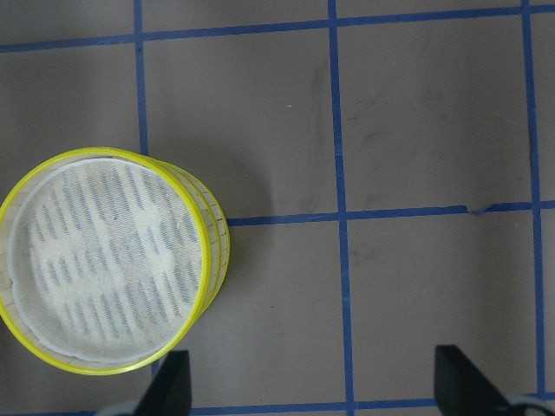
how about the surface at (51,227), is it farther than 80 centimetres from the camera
No
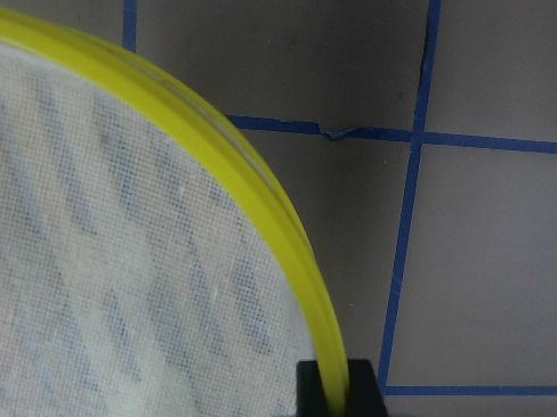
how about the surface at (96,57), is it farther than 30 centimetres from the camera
No
